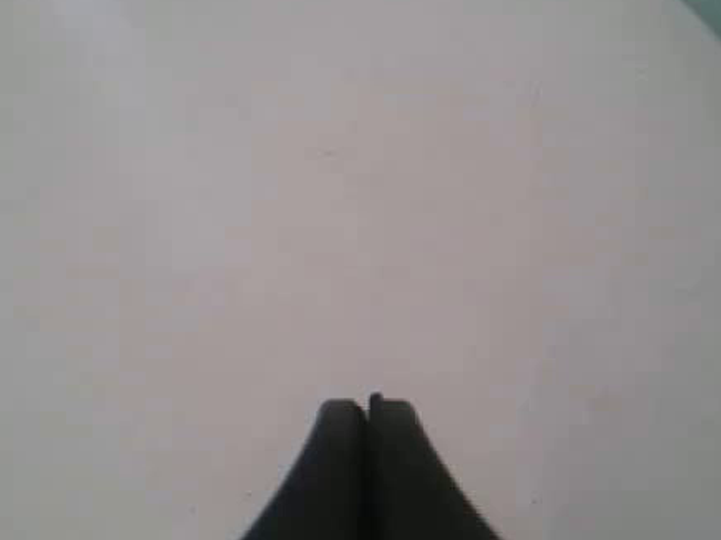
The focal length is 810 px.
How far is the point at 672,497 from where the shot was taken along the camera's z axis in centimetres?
21.8

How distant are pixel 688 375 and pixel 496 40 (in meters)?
0.179

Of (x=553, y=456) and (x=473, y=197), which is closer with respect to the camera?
(x=553, y=456)

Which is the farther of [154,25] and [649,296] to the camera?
[154,25]

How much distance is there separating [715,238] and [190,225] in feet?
0.605

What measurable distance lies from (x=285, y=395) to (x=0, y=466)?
88 mm

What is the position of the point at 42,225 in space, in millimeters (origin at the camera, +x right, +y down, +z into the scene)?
(-123, -17, 315)

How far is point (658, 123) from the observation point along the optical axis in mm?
310

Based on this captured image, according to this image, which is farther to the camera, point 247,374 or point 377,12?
point 377,12

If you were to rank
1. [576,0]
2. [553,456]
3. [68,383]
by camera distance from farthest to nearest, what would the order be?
[576,0] → [68,383] → [553,456]

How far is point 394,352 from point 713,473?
9.5 cm

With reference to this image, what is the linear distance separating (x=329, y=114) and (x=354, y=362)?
0.409 ft

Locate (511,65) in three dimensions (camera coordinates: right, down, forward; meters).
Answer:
(0.064, -0.087, 0.344)

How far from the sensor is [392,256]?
0.283m

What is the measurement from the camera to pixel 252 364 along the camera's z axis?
261 millimetres

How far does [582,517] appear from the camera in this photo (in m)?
0.217

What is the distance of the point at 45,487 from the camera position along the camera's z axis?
242 mm

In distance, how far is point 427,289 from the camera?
27.2 cm

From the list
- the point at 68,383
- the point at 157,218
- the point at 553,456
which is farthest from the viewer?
the point at 157,218

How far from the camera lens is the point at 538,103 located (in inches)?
12.85

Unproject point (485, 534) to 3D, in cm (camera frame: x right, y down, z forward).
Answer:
(1.2, 2.6, 8.3)

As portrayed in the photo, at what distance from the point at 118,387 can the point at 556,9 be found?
25.0cm

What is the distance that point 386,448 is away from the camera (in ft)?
0.327
